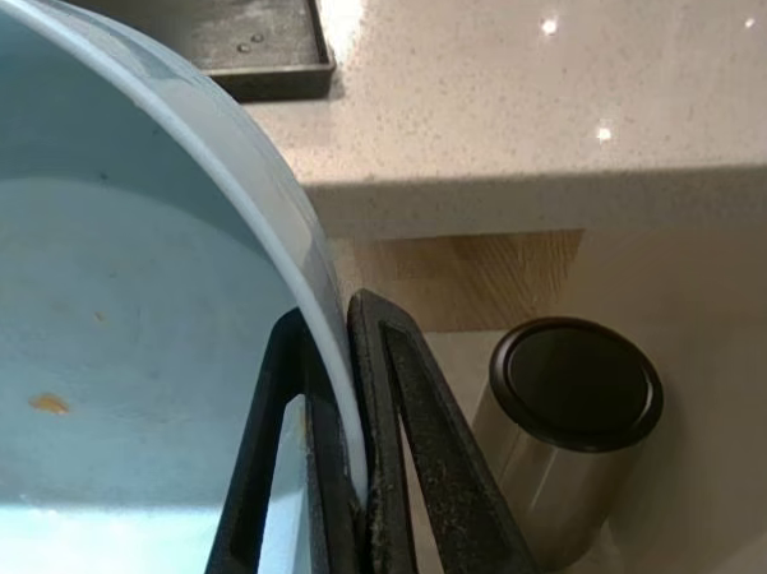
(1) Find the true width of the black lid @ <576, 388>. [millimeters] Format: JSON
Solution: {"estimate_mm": 202}
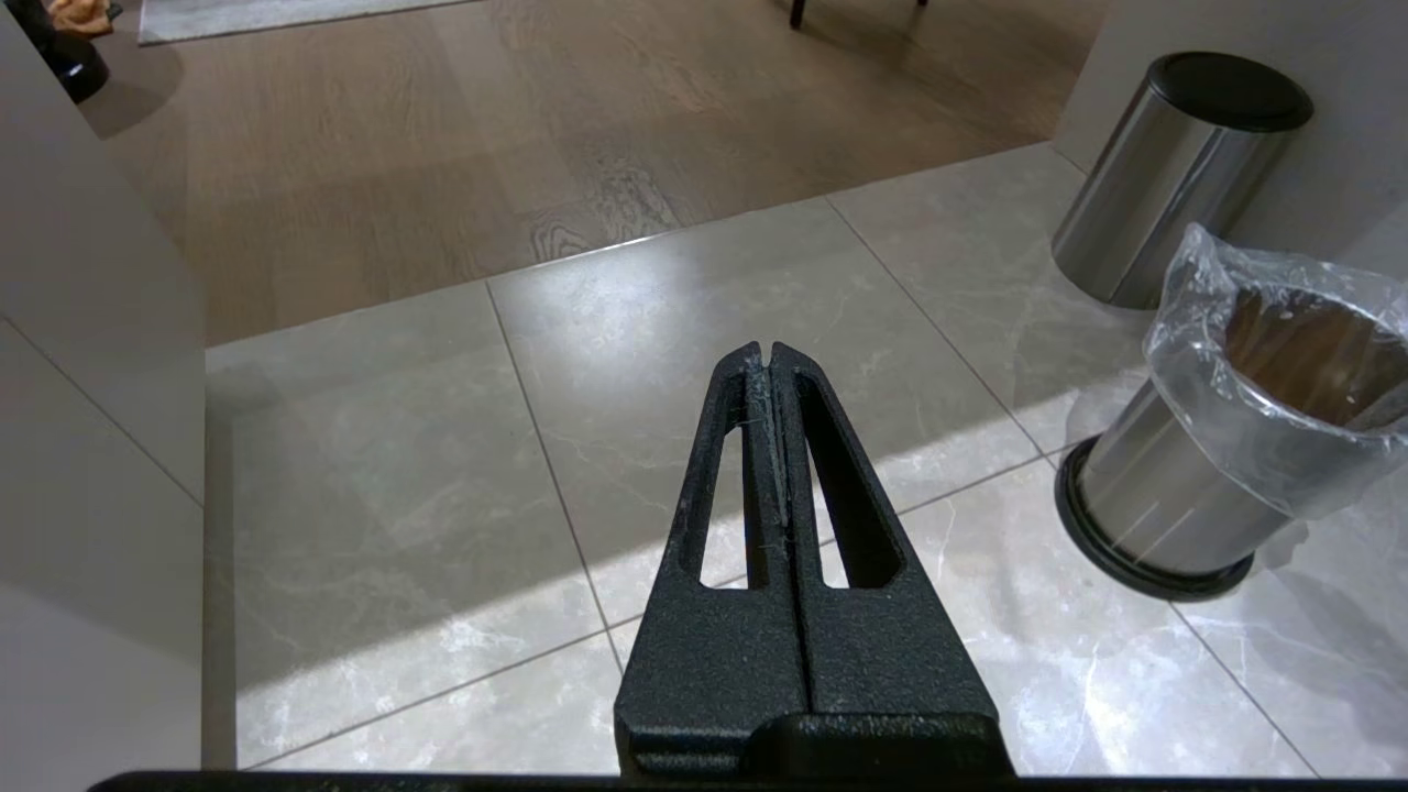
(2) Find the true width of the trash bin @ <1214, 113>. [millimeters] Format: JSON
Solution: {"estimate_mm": 206}
